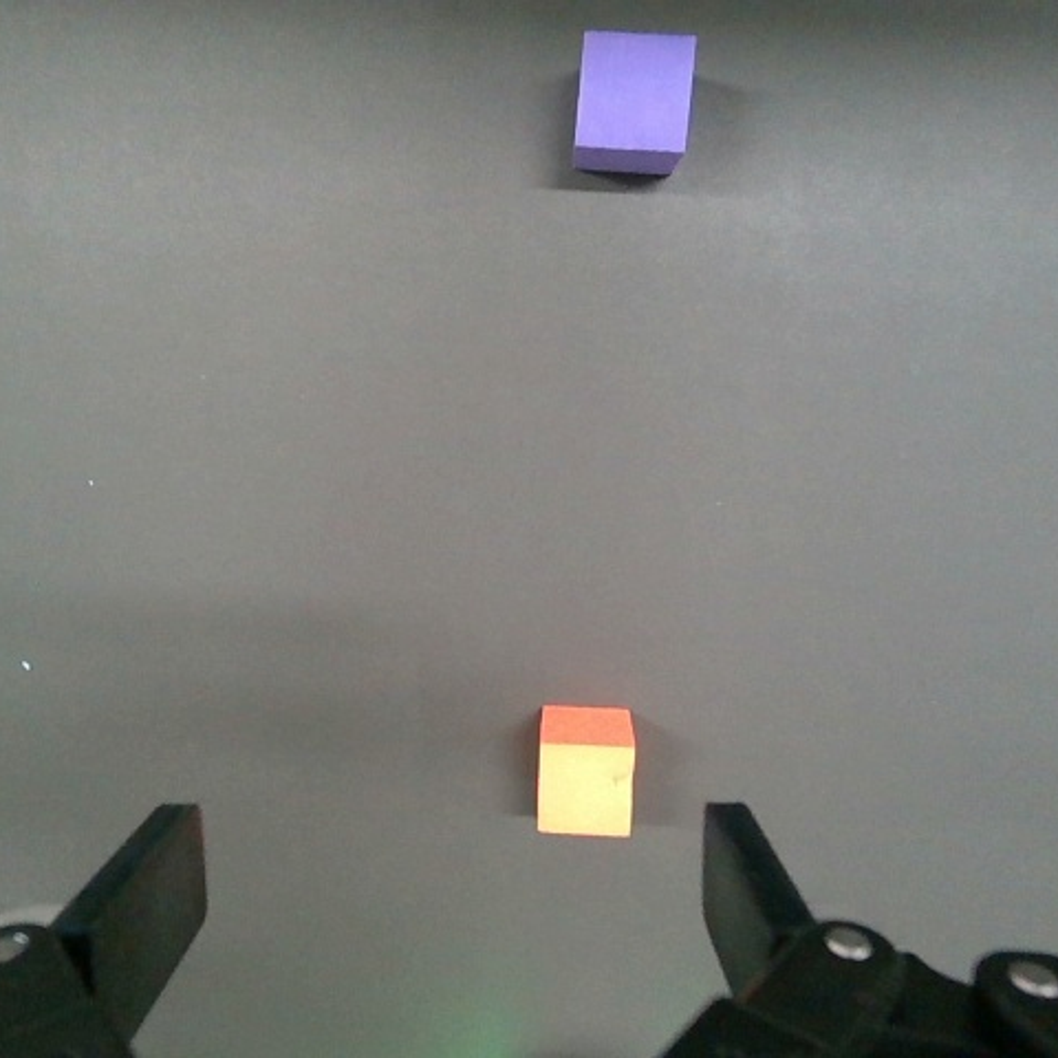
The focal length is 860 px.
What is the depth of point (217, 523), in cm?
59.2
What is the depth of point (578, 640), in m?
0.586
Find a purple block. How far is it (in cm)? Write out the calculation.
Position in the image: (635, 76)
Edges: (578, 97), (688, 107)
Span in the image = √((688 - 578)² + (107 - 97)²) = 110 px
True span ≈ 6.0 cm
Depth = focal length · true span / span in the image = 860 · 6.0 / 110 = 46.9 cm
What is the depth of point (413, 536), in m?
0.582
